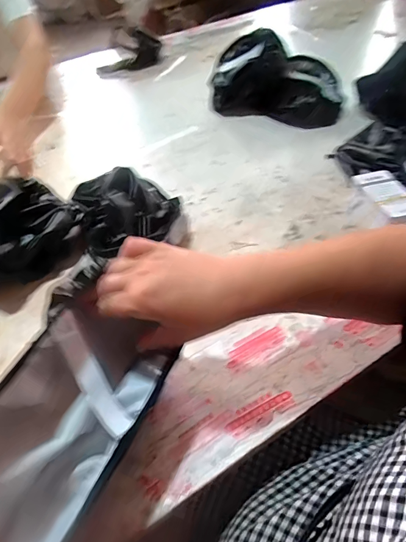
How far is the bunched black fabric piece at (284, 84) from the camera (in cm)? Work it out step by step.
Opposite edges: (209, 81), (338, 81)
Real size: about 29.9 cm
Apparent size = 338 - 209 = 129 px
Focal length: about 370 px
Distance from the camera = focal length * real size / apparent size = 370 * 29.9 / 129 = 85.8 cm
